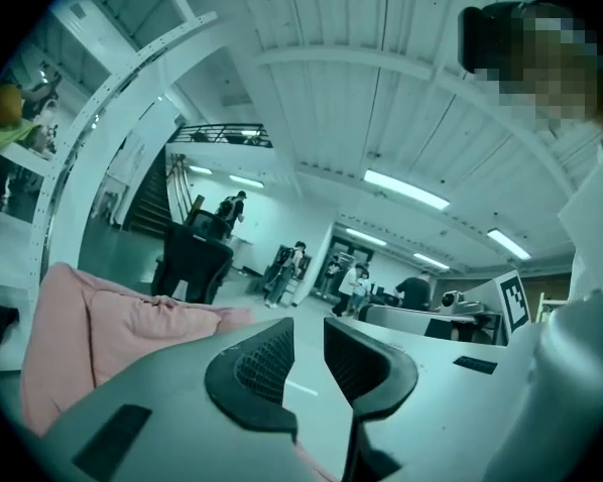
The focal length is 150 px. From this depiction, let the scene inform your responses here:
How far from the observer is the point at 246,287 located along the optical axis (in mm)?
3106

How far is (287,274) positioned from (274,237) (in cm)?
130.9

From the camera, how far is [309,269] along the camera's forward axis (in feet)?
12.110

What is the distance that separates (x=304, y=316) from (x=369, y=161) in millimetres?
3250

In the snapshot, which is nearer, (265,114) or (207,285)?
(207,285)

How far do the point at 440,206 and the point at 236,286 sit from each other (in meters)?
3.610

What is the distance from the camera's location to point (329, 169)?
281.4cm

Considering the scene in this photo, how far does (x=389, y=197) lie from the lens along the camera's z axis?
2.371m

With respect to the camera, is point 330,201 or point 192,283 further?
point 330,201

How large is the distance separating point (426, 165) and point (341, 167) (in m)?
1.418

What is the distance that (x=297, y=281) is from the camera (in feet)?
11.443

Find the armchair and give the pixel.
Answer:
[111, 330]

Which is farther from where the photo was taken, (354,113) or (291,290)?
(291,290)

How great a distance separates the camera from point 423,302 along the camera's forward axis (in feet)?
6.429

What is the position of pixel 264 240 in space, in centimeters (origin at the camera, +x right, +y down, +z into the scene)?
(-99.4, -1.6, 403.8)

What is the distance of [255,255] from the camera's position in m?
3.963

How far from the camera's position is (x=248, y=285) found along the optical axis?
3.174 m

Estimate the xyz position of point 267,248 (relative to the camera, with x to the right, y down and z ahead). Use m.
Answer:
(-0.895, 0.198, 3.964)
